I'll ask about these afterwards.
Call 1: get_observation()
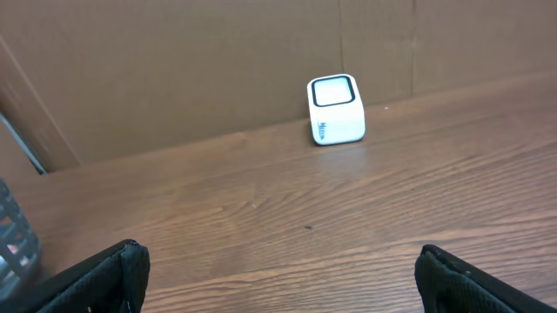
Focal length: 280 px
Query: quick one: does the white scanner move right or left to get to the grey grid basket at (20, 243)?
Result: left
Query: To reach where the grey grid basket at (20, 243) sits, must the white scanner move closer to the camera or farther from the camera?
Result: closer
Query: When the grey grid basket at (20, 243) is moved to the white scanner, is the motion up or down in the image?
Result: up
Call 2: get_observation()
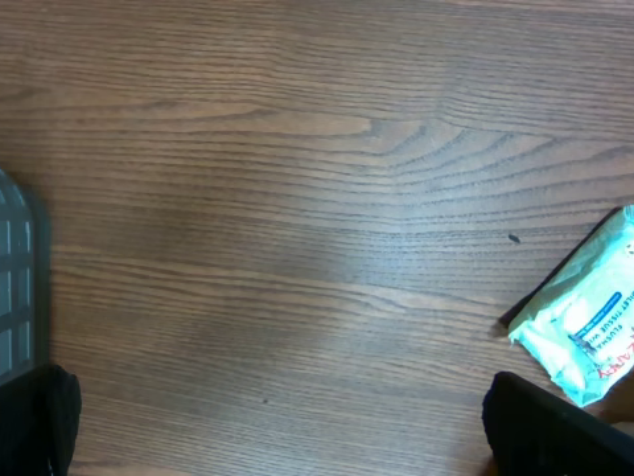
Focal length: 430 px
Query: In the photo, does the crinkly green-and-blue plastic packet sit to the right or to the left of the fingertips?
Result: right
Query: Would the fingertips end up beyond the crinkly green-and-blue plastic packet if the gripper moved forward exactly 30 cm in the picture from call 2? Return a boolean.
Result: true
